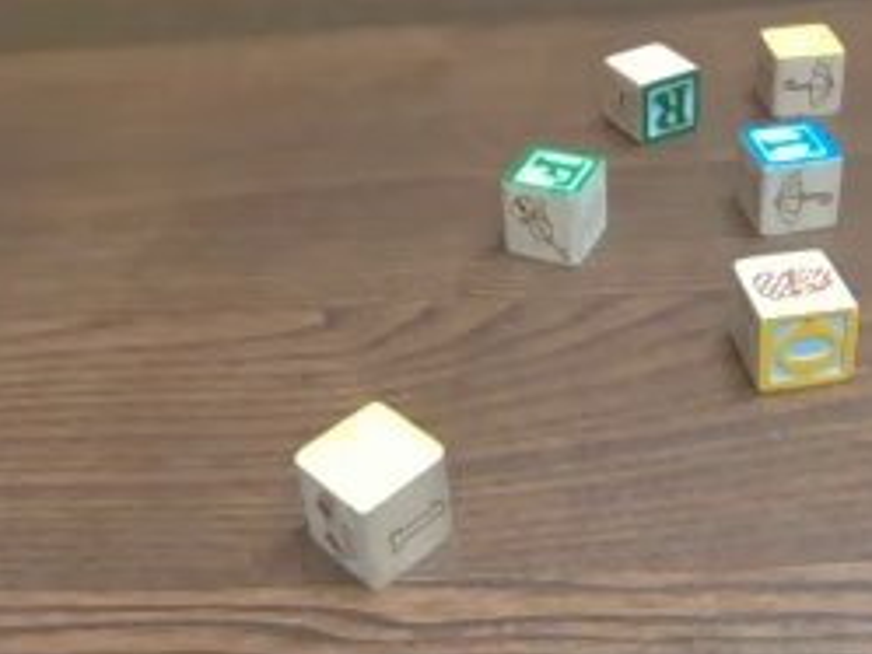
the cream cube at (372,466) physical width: 41 millimeters
